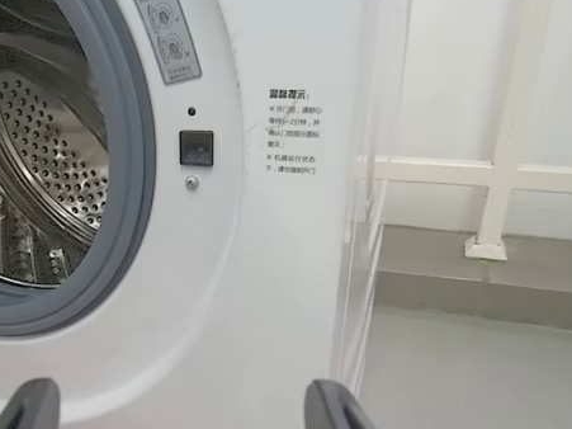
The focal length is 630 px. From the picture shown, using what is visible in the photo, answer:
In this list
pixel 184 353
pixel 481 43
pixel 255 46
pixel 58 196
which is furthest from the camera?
pixel 481 43

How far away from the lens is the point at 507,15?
3.826ft

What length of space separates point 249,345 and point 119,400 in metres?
0.120

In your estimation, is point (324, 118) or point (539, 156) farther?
point (539, 156)

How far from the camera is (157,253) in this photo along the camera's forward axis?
1.370 ft

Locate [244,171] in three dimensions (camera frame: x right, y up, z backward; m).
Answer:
(-0.027, 0.025, -0.372)

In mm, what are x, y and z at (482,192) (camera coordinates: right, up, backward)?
(345, 36, -1238)

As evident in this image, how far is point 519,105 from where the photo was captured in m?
1.133

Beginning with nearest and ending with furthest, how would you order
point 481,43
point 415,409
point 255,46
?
point 255,46 → point 415,409 → point 481,43

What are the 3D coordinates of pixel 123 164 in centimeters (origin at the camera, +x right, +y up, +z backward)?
(-10.6, 3.3, -39.6)

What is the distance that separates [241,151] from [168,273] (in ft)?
0.338

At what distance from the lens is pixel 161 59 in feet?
1.222

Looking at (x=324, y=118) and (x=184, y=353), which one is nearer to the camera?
(x=324, y=118)

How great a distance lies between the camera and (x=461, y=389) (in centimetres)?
97.3

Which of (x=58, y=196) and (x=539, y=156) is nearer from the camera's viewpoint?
(x=58, y=196)

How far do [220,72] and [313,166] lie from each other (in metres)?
0.076

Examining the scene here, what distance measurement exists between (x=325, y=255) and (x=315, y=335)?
0.054 metres

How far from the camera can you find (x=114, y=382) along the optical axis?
0.456 metres

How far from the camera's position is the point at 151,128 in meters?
0.391

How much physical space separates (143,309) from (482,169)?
855mm

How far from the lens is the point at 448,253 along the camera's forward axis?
123.5 cm

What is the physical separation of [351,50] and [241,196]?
0.101m

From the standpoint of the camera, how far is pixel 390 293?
1178 millimetres
